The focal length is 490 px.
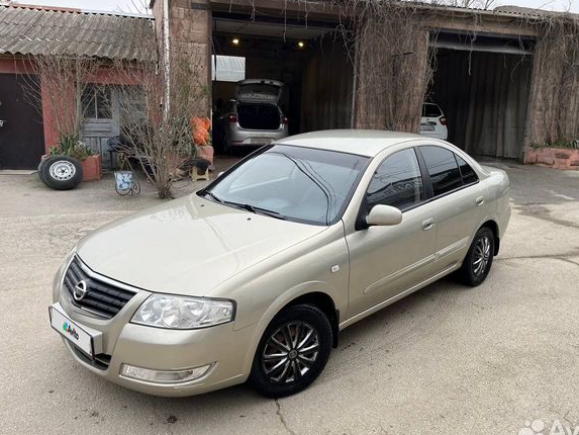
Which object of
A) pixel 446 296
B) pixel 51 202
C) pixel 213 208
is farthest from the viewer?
pixel 51 202

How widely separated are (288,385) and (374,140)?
2130 mm

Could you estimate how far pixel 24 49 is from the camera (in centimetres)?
1054

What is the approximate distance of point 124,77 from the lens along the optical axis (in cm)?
1066

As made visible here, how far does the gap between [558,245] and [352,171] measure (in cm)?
411

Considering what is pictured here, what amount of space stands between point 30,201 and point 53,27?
20.6ft

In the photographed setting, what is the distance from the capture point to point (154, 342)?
8.17 ft

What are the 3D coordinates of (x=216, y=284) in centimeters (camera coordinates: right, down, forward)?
(-38, 35, 258)

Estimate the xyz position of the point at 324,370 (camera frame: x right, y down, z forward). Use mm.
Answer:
(238, 1027, 3273)

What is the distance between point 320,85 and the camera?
57.3 ft

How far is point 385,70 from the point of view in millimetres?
12176

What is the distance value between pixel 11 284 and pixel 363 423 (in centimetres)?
362

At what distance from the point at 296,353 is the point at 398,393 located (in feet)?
2.30

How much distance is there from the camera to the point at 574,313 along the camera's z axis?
4246mm

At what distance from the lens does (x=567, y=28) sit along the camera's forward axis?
42.2 ft

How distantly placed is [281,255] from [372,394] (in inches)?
41.6

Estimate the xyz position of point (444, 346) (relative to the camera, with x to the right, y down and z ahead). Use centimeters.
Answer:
(116, 97, 363)

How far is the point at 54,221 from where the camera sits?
696cm

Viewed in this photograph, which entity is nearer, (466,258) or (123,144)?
(466,258)

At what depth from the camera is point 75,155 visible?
9.63 metres

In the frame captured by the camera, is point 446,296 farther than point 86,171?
No

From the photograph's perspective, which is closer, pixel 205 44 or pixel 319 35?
pixel 205 44

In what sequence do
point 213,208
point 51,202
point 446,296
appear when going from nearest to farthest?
point 213,208 < point 446,296 < point 51,202
